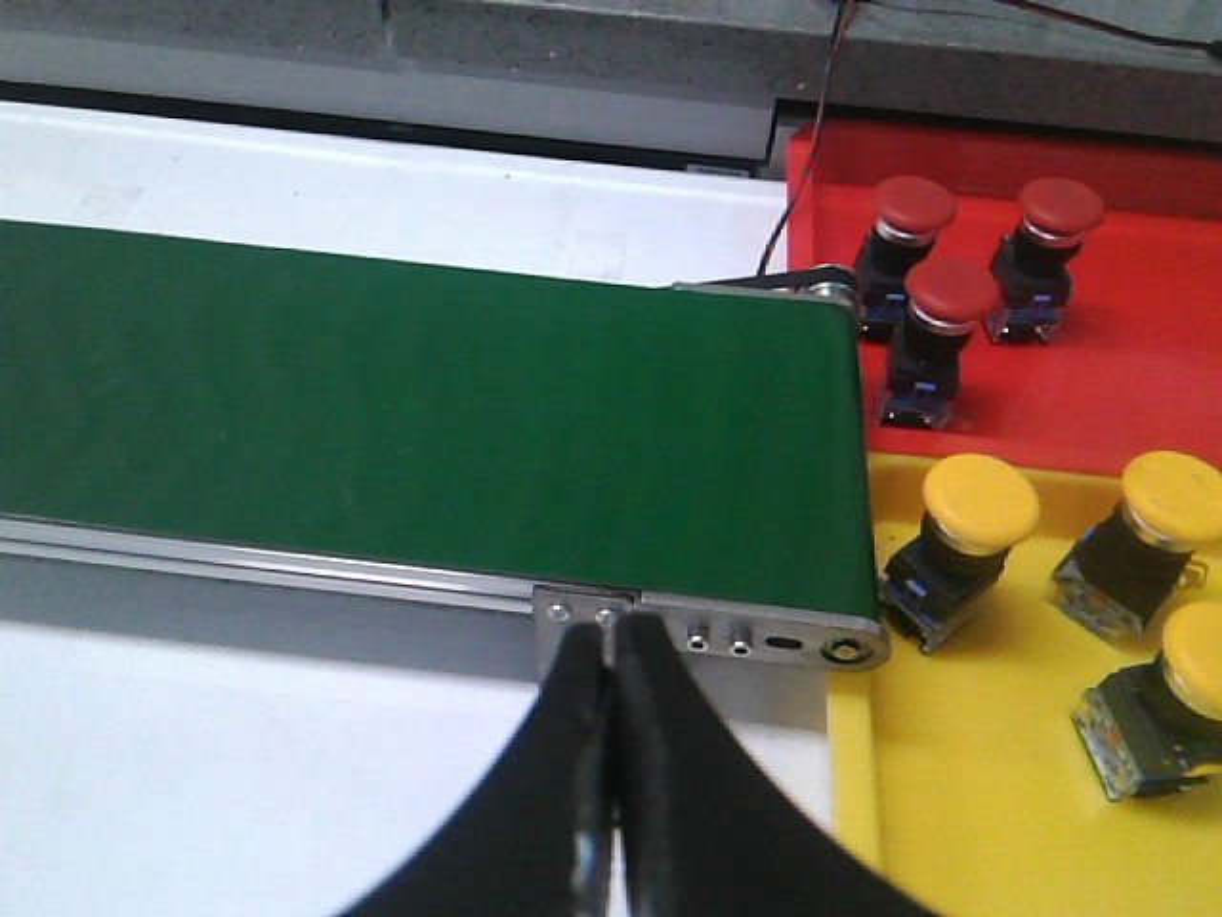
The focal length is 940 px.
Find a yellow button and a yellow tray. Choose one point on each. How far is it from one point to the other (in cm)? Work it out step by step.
Yellow button: at (978, 497), depth ≈ 31.5 cm
Yellow tray: at (965, 784), depth ≈ 32.9 cm
Offset across the image ≈ 10.0 cm
Depth offset = 32.9 − 31.5 = 1.4 cm
Distance = √(offset across the image² + depth offset²) = √(10.0² + 1.4²) = 10.1 cm
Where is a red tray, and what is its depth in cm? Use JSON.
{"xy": [1127, 383], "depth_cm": 45.9}
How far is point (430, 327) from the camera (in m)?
0.37
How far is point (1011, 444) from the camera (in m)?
0.40
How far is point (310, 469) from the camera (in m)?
0.33
